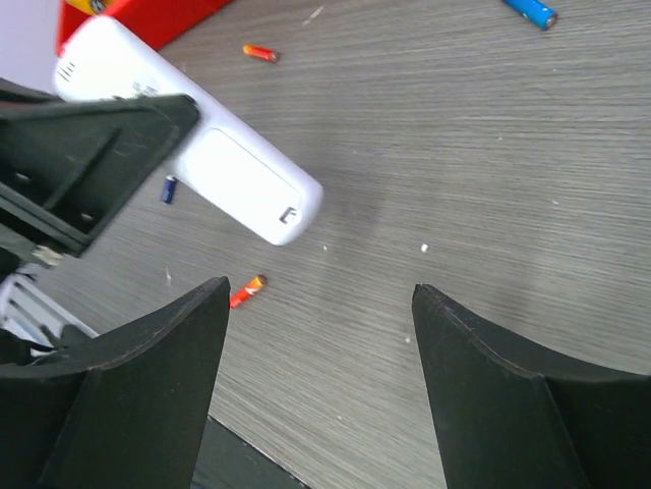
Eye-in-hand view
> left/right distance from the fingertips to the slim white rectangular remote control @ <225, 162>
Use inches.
1.9 inches to the left
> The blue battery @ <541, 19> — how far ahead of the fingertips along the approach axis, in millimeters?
About 175 millimeters
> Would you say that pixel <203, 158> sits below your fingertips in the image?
No
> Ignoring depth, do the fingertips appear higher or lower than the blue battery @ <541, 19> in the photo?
Lower
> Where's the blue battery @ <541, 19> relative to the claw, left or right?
Right
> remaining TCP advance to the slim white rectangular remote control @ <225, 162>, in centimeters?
About 8.0 centimeters
